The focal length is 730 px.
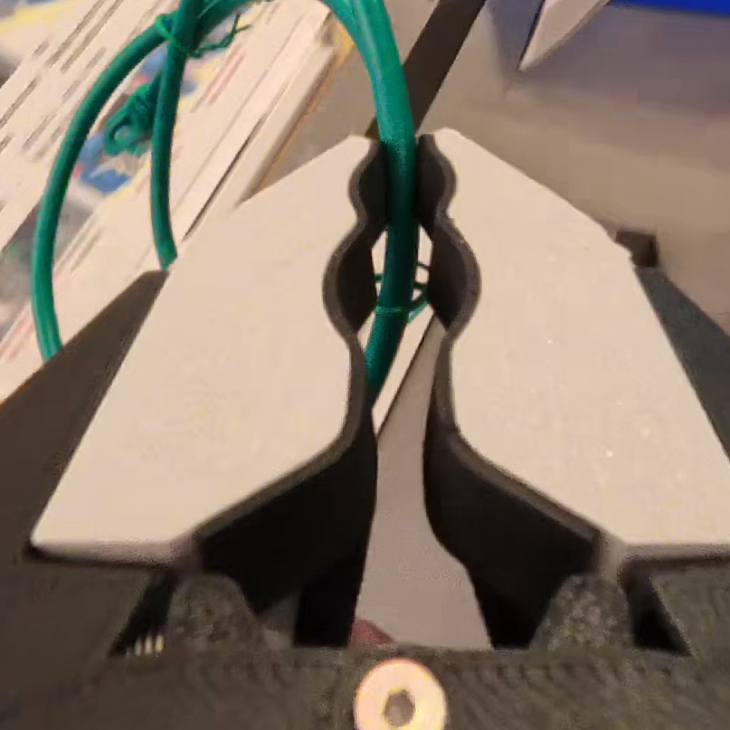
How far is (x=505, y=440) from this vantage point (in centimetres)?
7.5

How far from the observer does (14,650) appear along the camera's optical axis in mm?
64

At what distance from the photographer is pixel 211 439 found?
0.251ft

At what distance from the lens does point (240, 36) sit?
0.37 m

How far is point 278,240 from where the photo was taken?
0.10 metres

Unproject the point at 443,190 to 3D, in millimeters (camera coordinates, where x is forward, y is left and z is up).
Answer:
(108, -12, 27)

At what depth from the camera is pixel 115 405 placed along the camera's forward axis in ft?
0.26

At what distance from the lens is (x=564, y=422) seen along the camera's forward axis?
7.6 cm

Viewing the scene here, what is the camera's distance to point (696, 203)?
0.43 meters

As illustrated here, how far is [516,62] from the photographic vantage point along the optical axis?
53.4 cm
